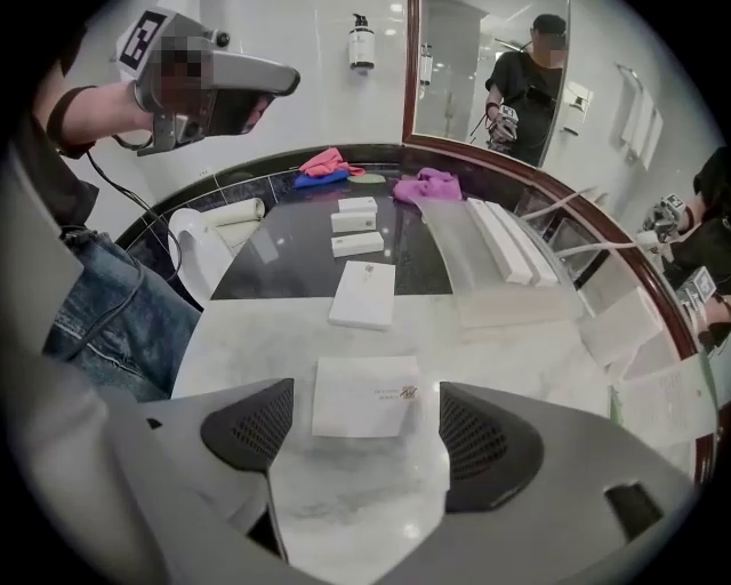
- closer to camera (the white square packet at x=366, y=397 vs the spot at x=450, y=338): the white square packet at x=366, y=397
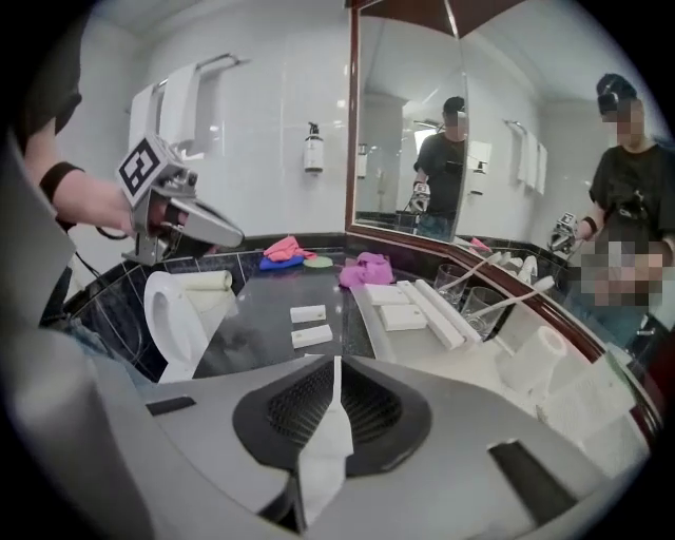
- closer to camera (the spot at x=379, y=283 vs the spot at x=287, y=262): the spot at x=379, y=283
